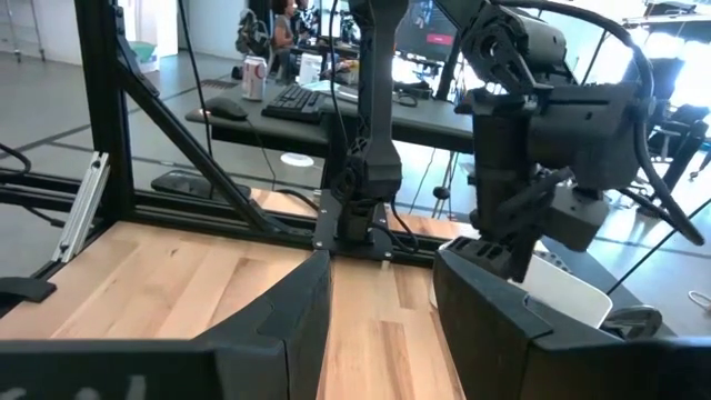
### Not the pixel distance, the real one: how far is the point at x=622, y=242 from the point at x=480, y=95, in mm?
About 3357 mm

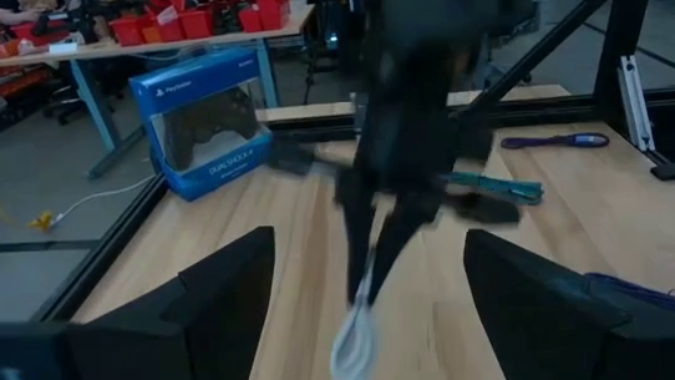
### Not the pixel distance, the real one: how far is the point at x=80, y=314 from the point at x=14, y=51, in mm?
About 2711 mm

